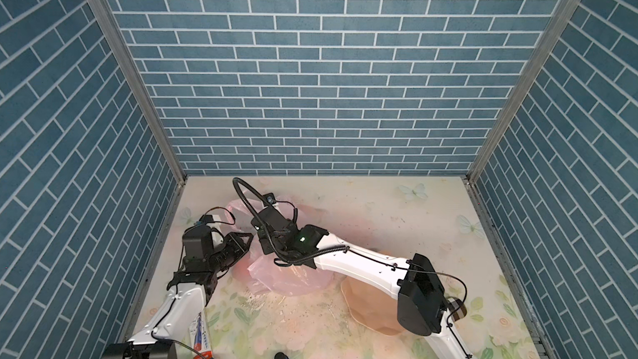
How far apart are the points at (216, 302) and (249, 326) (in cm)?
12.6
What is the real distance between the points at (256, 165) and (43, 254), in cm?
72.9
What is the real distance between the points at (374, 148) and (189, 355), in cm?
89.9
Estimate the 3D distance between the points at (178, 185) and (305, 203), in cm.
54.4
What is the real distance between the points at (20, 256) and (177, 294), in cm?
31.0
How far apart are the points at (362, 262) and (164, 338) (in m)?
0.345
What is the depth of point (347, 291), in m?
0.894
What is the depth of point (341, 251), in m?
0.582
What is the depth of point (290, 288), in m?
0.824
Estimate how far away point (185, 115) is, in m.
1.053
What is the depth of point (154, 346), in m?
0.429
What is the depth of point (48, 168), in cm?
64.3
